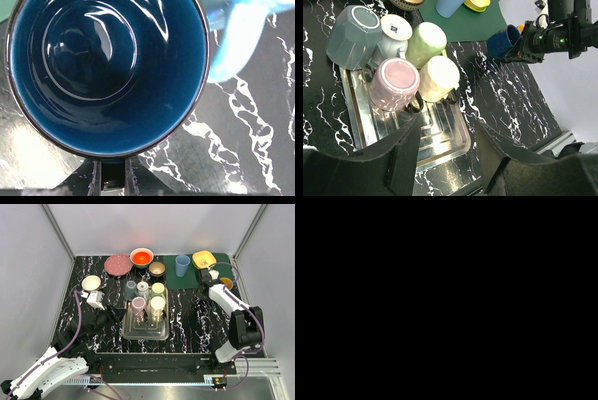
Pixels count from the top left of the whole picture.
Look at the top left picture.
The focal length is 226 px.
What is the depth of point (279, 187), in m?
0.27
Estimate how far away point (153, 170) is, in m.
0.25
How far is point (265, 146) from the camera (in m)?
0.25
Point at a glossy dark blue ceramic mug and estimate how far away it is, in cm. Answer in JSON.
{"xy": [102, 68], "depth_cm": 16.4}
